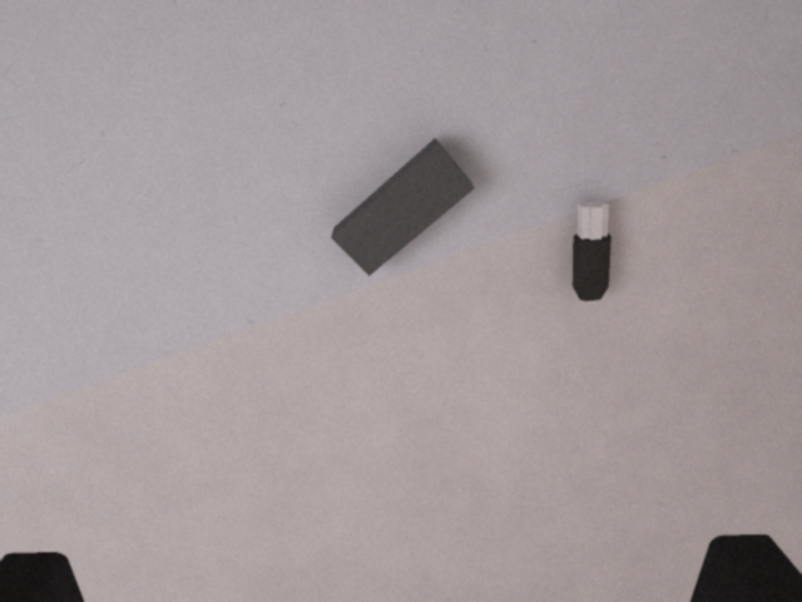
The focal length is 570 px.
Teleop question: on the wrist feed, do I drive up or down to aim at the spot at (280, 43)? The gripper should go up.
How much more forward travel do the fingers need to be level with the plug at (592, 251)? The plug at (592, 251) is 17.8 cm ahead.
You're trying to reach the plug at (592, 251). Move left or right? Going by the photo, right.
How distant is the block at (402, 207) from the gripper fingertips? It measures 17.7 cm.
